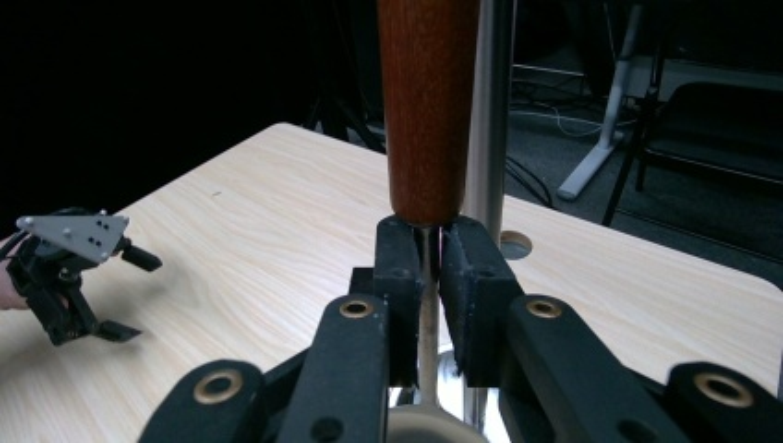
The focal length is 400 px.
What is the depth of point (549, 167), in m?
1.57
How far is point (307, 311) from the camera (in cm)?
44.0
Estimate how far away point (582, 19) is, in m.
1.58
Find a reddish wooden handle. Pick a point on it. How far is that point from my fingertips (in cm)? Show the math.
Where the fingertips would meet: at (422, 244), depth ~ 11.2 cm
Reddish wooden handle: at (427, 28), depth ~ 6.9 cm
Ahead = object depth - fingertip depth = 6.9 - 11.2 = -4.3 cm
Right of the fingertips ~ -0.2 cm
Down from the fingertips ~ -4.0 cm
Total distance = sqrt(ahead**2 + right**2 + down**2) = sqrt((-4.3)**2 + (-0.2)**2 + (-4.0)**2) = 5.9 cm
